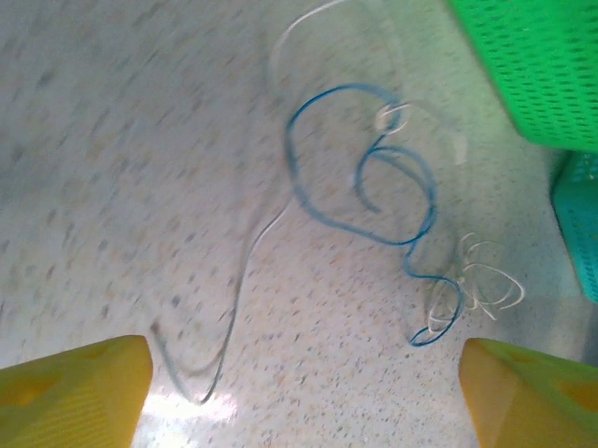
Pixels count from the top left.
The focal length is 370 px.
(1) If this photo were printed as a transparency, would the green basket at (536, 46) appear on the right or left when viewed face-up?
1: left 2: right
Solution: 2
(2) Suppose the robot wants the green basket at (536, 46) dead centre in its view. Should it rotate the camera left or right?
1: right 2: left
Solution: 1
